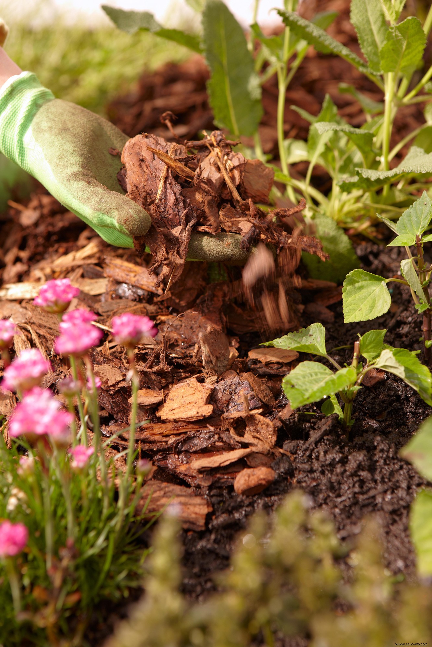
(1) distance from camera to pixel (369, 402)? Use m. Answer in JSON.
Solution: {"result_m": 0.477}
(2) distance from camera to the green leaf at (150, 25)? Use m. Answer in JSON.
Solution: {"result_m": 0.658}
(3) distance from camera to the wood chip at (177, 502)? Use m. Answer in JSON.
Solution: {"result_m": 0.418}
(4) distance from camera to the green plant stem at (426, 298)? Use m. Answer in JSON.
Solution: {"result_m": 0.463}
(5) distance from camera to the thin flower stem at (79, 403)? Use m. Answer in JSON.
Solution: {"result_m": 0.397}
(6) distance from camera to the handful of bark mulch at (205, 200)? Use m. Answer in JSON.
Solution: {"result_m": 0.499}
